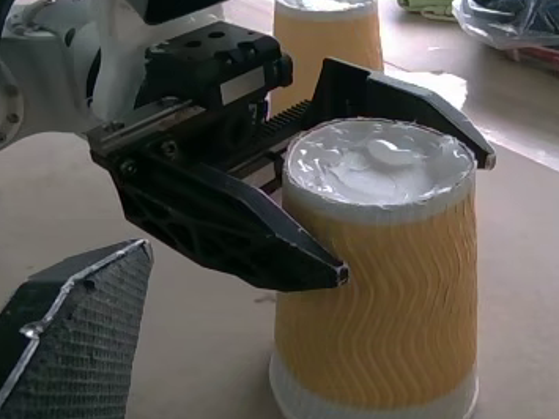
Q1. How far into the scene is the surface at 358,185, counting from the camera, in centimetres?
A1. 16.6 cm

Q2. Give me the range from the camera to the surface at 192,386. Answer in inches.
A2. 8.5 in

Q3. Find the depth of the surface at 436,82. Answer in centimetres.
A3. 42.6 cm

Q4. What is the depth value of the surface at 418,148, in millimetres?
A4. 178 mm

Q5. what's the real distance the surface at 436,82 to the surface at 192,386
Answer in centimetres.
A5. 29.1 cm

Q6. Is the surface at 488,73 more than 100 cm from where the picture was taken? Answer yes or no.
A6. no

